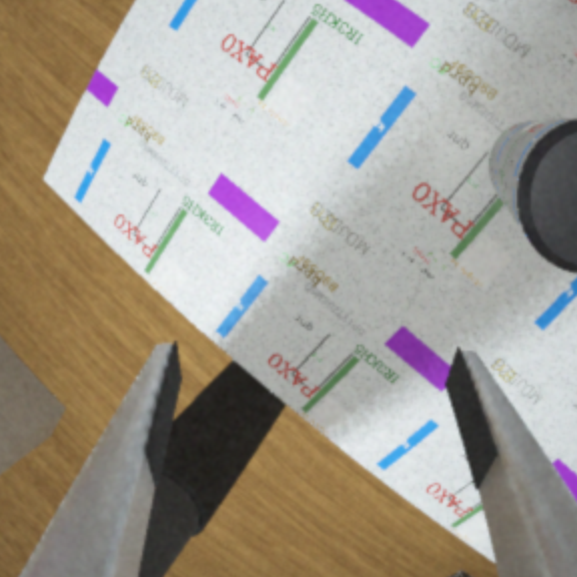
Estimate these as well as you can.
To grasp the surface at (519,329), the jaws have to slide right.
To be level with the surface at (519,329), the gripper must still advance 0.136 m.
